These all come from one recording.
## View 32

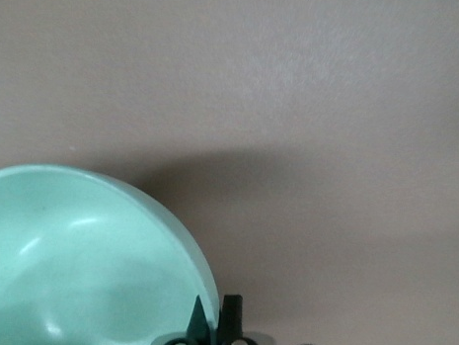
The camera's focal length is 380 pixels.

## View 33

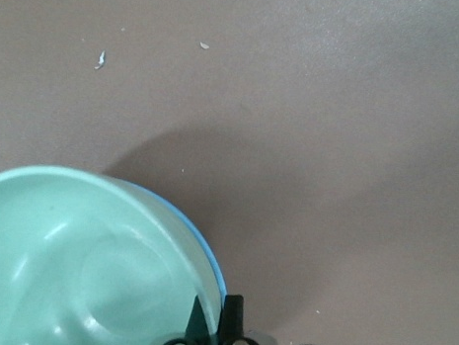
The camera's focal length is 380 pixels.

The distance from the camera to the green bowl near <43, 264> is 19.3 cm.
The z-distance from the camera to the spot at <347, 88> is 20.4 cm.
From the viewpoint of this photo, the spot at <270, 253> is 21.9 cm away.
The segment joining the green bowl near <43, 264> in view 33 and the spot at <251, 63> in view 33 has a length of 14.8 cm.
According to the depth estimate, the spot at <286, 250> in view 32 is 21.8 cm from the camera.
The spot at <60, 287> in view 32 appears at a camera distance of 19.3 cm.
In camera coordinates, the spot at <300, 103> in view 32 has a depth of 20.7 cm.
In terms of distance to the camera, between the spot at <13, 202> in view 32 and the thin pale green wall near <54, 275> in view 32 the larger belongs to the thin pale green wall near <54, 275> in view 32.
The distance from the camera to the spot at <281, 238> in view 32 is 21.7 cm.
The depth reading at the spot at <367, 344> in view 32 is 22.4 cm.
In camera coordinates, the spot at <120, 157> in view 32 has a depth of 21.3 cm.
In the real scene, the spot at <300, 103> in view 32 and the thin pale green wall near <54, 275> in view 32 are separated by 15.4 cm, point to point.
